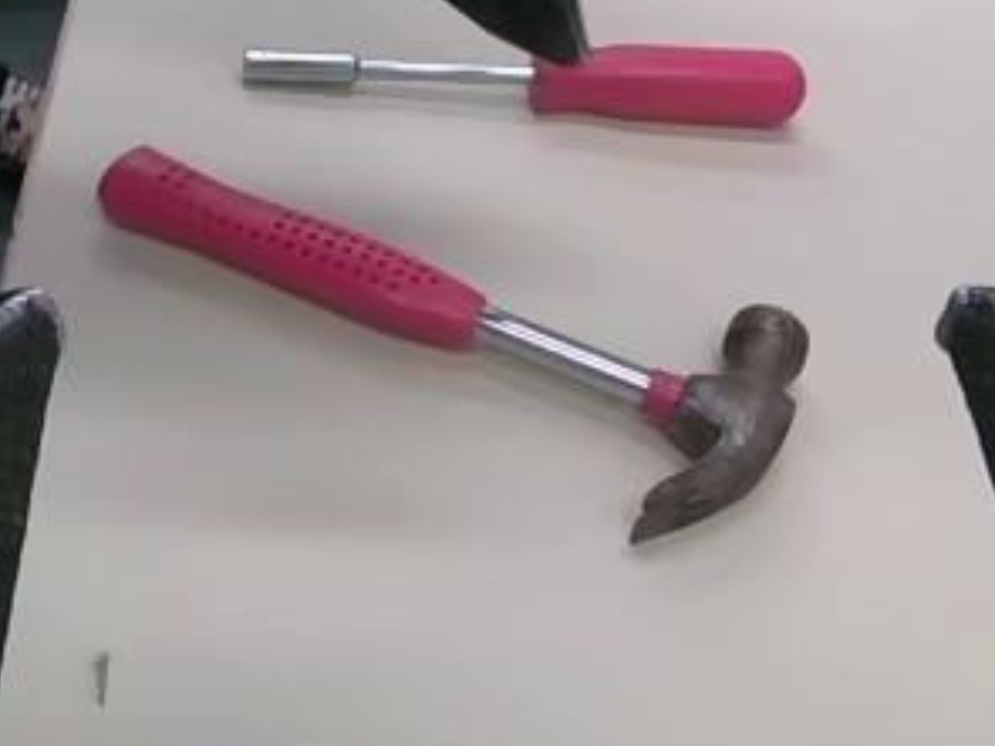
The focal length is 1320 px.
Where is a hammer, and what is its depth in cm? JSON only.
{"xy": [730, 420], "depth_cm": 30.1}
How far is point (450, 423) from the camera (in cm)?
31.0
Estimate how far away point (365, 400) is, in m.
0.312
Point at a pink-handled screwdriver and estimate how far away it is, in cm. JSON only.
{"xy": [625, 82], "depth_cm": 39.6}
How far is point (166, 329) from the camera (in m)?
0.322
